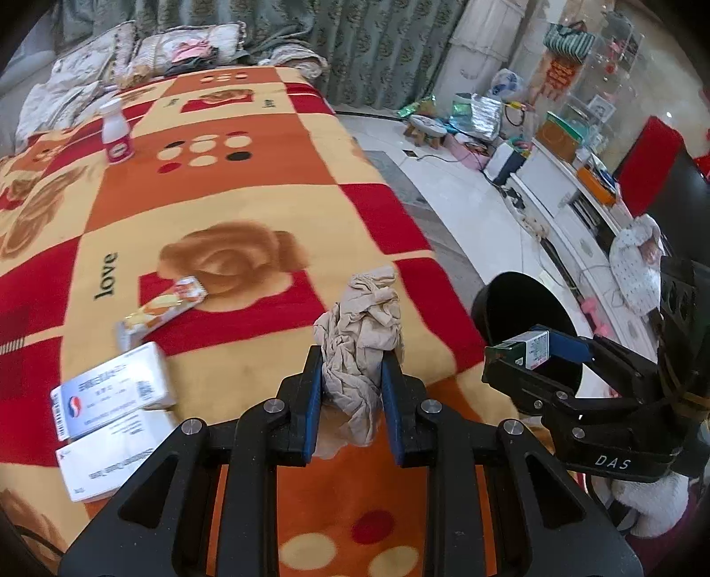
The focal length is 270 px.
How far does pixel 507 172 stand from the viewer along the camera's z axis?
1492mm

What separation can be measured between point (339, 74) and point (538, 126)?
4.847 feet

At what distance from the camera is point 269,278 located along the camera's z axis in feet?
0.752

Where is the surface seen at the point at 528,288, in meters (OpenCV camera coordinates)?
(0.264, -0.002, 0.348)

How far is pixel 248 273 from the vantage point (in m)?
0.228

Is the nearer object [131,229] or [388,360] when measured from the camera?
[388,360]

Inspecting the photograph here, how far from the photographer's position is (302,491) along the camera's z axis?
0.143 m

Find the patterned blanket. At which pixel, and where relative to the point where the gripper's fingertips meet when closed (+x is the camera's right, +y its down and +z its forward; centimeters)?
[249,214], offset (-10.7, -11.5, 13.6)

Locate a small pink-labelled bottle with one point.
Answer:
(116, 132)

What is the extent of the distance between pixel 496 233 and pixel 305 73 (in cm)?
120.0

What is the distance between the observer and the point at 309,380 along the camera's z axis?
8.9 centimetres

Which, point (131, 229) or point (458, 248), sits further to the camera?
point (458, 248)

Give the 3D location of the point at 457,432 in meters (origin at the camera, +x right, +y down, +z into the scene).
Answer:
(0.029, 0.038, 0.062)

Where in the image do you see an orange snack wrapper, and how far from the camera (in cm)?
[161,311], 17.4 cm

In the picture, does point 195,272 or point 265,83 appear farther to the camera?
point 265,83

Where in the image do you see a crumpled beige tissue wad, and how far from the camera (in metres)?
(361,337), 0.104 metres

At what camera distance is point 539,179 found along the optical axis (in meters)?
1.279

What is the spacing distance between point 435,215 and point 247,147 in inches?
39.48

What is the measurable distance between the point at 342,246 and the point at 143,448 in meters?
0.244

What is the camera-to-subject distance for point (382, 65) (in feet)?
5.127

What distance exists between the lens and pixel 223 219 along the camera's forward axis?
0.254 meters
